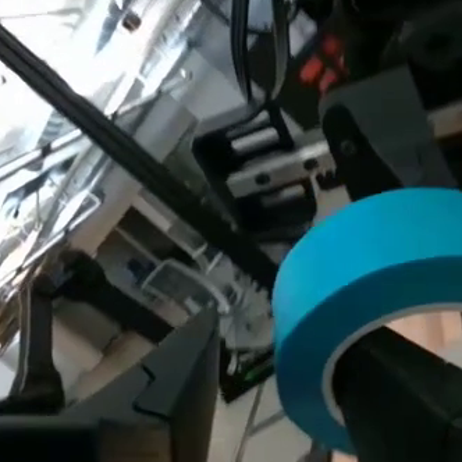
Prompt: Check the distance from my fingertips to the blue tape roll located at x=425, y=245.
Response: roughly 4.2cm

